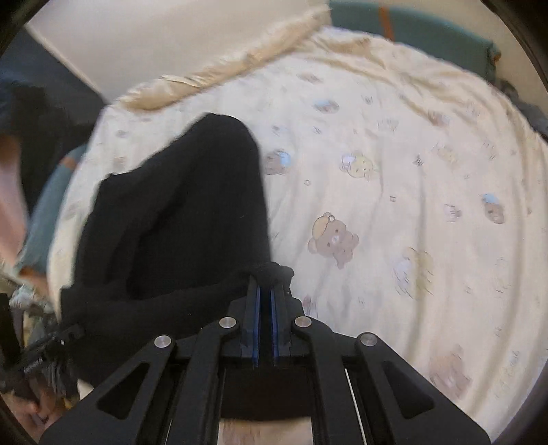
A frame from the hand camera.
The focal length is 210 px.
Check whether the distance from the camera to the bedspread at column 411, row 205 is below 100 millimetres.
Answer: No.
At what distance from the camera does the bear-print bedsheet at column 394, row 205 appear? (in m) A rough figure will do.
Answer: About 0.25 metres.
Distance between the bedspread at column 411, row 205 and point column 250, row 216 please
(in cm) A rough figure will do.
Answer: About 23 centimetres.
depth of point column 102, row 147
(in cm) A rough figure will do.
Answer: About 58 centimetres.
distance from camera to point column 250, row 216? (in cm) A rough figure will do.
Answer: About 30 centimetres.
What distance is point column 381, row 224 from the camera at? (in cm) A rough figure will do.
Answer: About 24 centimetres.
